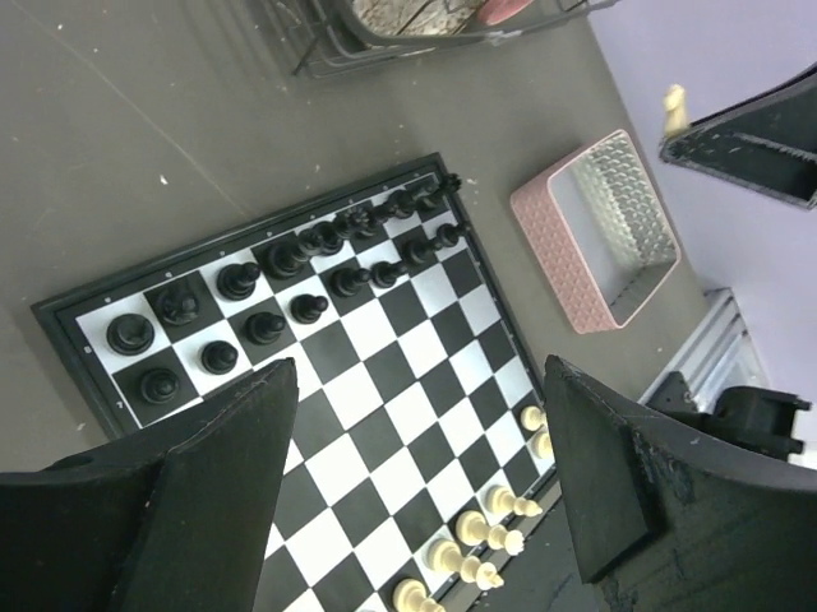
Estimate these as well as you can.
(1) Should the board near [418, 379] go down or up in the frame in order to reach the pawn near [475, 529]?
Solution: down
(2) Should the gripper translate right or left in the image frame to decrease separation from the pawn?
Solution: right
